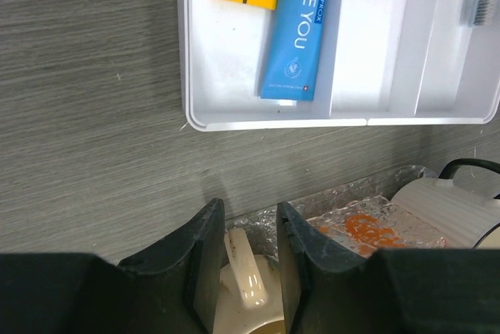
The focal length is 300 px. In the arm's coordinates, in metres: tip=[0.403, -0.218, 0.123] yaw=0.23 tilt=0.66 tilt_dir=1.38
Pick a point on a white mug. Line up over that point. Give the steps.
White mug: at (478, 223)
Where the gripper would land: (212, 156)
Offset right in the picture ≈ 0.189 m
Offset up in the picture ≈ -0.045 m
Picture right, in the arm's axes = (cos(yaw), sin(yaw)) = (cos(0.23), sin(0.23)) = (0.974, 0.228)
Picture up, in the arm's axes = (-sin(yaw), cos(yaw)) = (-0.228, 0.974)
Move = offset right · picture right + offset up · picture up = 0.189 · (0.974, 0.228) + (-0.045) · (-0.228, 0.974) = (0.194, -0.001) m
Goal = tip + move = (0.403, -0.218) + (0.194, -0.001) = (0.597, -0.219) m
Distance to move = √(0.194² + (-0.001)²) = 0.194 m
Lined up before the move (within 0.02 m)? 0.194 ≥ 0.02, so no
